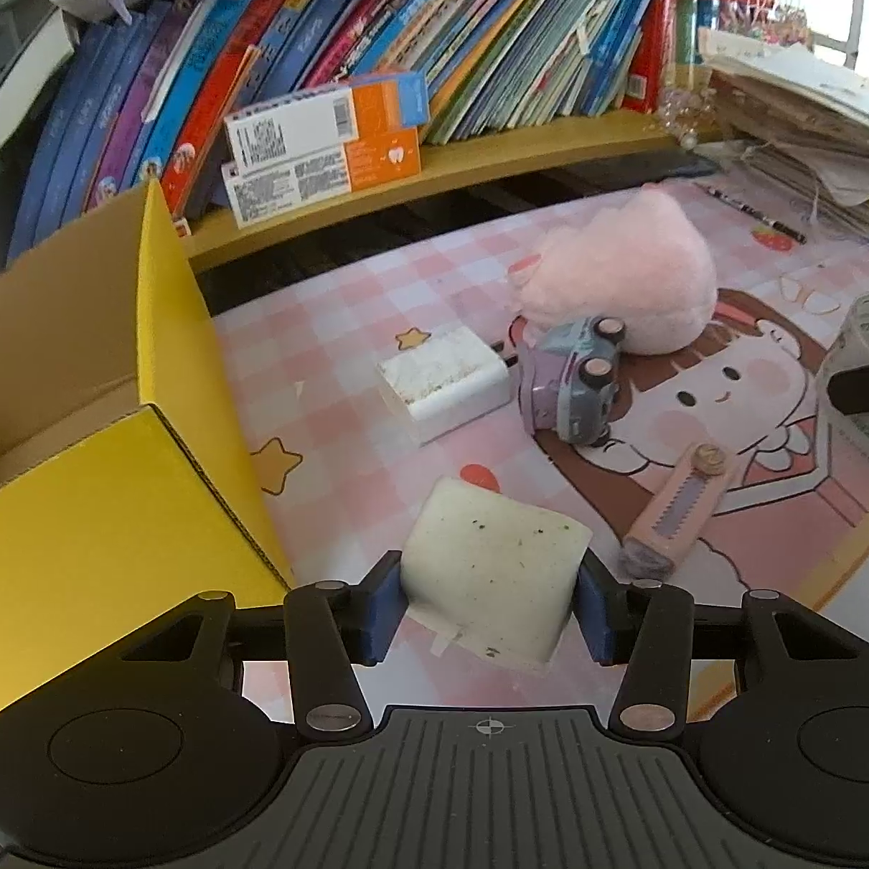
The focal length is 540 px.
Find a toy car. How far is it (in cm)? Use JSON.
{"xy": [574, 382], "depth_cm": 21.5}
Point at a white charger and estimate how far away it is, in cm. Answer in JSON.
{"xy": [444, 384], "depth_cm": 23.5}
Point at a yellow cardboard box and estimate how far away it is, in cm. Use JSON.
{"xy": [82, 510], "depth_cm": 10.5}
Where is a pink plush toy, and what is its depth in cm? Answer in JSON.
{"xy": [626, 273], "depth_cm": 23.7}
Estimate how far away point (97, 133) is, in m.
0.265
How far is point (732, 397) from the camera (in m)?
0.260
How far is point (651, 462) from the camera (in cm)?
23.5
